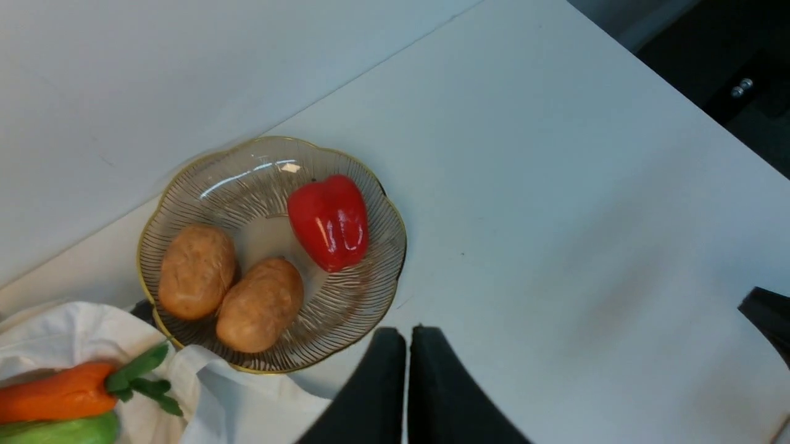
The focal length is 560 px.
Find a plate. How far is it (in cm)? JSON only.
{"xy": [231, 189], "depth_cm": 56.4}
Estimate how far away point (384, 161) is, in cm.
64.4
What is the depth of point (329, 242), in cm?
51.2
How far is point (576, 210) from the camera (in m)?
0.650
